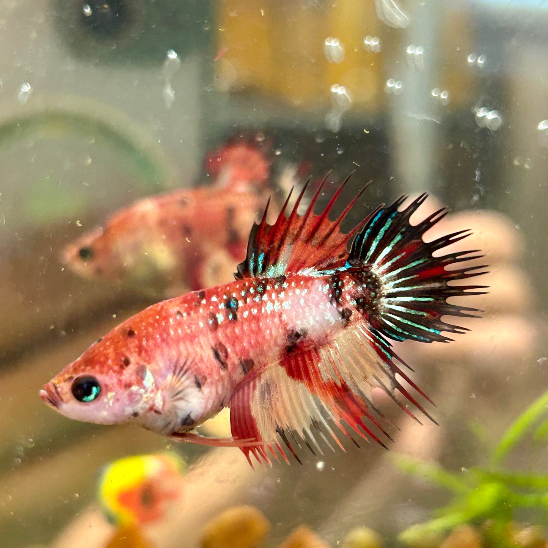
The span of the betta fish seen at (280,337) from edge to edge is 27mm.
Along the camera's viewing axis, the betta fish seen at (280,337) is 65mm out.
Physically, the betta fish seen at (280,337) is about 51mm in length.
